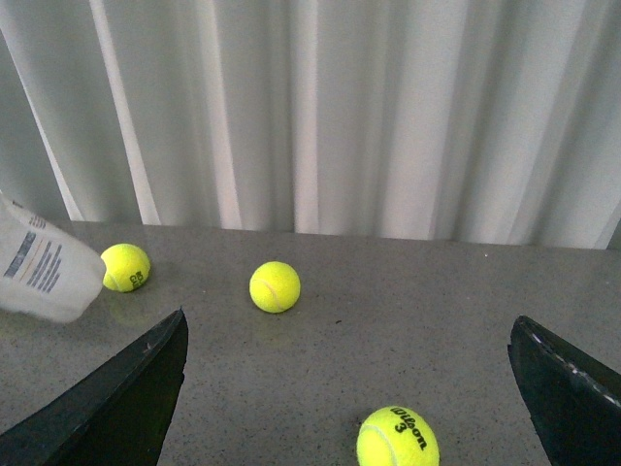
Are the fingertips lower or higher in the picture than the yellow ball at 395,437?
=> Higher
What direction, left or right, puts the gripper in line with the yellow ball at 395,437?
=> Right
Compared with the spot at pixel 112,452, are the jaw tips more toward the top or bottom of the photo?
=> Top
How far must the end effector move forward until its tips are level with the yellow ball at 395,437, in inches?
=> 4.3 in
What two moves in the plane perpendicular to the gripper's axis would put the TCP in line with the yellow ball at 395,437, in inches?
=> Right by 2.3 in / down by 8.6 in
